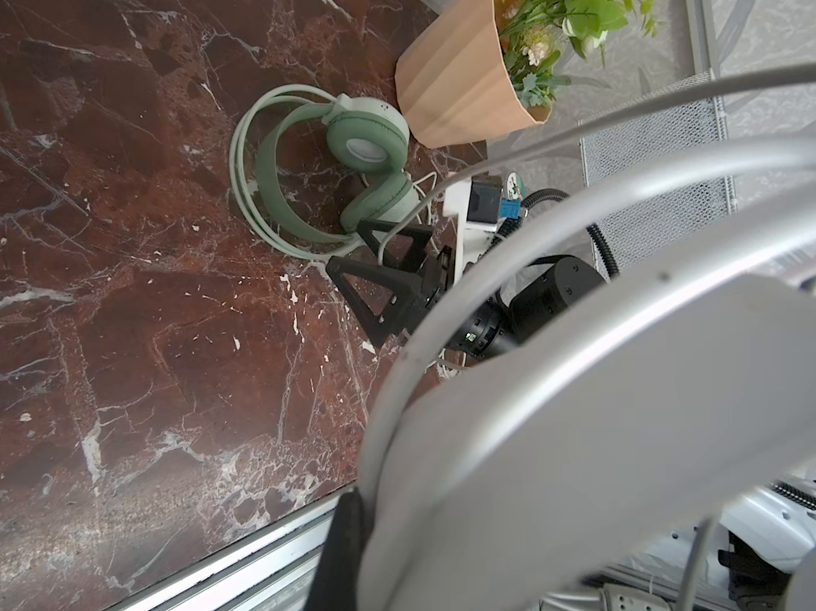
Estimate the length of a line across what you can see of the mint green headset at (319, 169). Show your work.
Real size: about 20.9 cm
Edges: (232, 182), (407, 158)
Size in pixels = sqrt((407 - 232)^2 + (182 - 158)^2) = 177 px
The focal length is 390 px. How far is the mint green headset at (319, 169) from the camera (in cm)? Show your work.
Distance from the camera = focal length * real size / size in pixels = 390 * 20.9 / 177 = 46.1 cm
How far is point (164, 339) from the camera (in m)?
0.352
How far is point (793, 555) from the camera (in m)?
0.317
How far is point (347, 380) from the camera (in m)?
0.503
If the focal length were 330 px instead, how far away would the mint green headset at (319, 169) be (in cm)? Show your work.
Distance from the camera = focal length * real size / size in pixels = 330 * 20.9 / 177 = 39.0 cm
